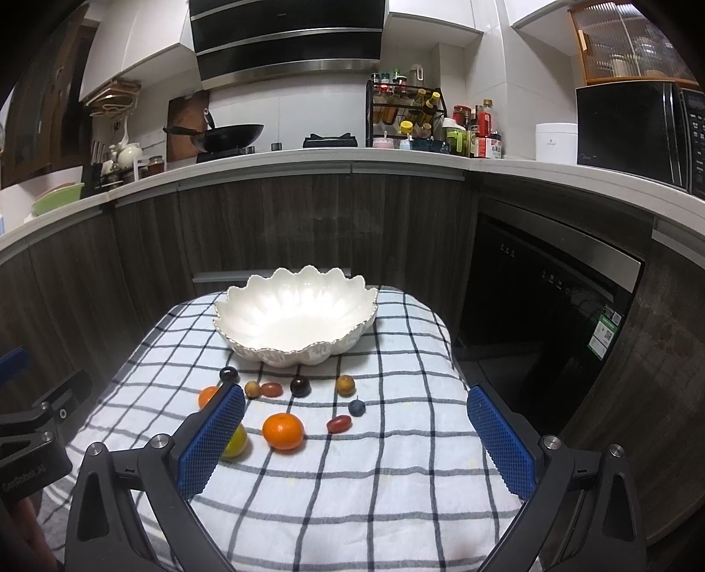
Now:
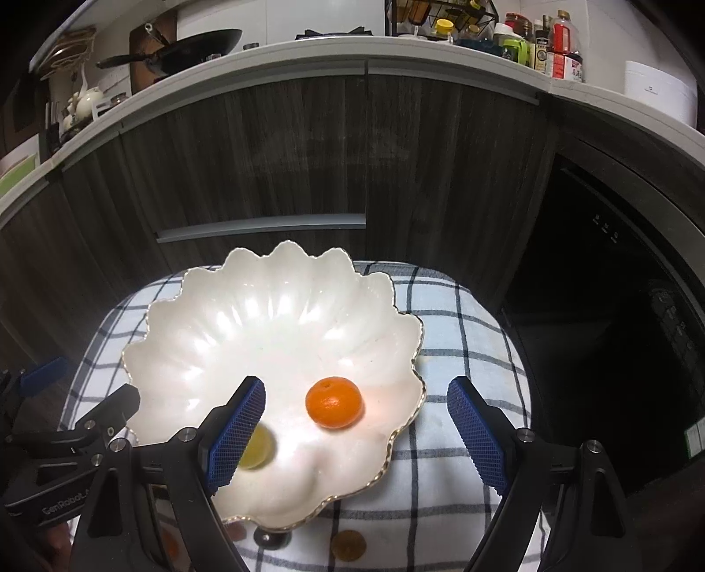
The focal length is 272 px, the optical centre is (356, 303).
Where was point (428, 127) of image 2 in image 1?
[390, 208]
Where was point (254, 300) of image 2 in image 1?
[289, 298]
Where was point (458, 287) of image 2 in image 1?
[406, 295]
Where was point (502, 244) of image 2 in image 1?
[451, 287]
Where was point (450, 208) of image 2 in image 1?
[409, 263]
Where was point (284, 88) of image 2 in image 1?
[301, 182]
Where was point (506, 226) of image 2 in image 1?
[452, 272]
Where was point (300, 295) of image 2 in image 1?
[316, 295]
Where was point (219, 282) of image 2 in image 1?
[269, 286]
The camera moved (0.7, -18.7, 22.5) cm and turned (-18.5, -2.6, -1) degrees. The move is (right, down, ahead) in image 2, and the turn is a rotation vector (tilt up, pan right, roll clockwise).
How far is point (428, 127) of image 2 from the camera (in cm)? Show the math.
In image 1: (390, 208)
Lens distortion: too large to triangulate
Depth ≈ 42.6 cm
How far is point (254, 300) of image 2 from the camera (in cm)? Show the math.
In image 1: (289, 298)
Lens distortion: small
With the camera's turn undone = (289, 298) rotated by (18.5, 2.6, 1) degrees = (299, 206)
Shift in y = 206 − 300 = -94 px
Pixels from centre = 206 − 303 = -97 px
Depth = (focal length × move down − pixels from centre × move ahead) ÷ shift = (272 × (-18.7) − (-97) × 22.5) ÷ (-94) = (-5086.4 − (-2182.5)) ÷ (-94) = -2903.9 ÷ (-94) = 30.9 cm
